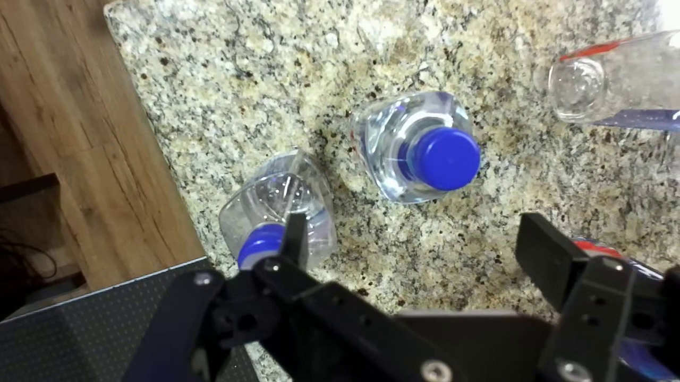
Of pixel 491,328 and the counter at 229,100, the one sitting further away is the counter at 229,100.
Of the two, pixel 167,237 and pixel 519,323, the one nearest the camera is pixel 519,323.
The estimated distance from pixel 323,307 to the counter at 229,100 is 291 millimetres.
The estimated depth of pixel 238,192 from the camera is 235 millimetres.
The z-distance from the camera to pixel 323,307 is 89 millimetres.
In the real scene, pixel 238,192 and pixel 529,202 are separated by 286 millimetres, point to point.
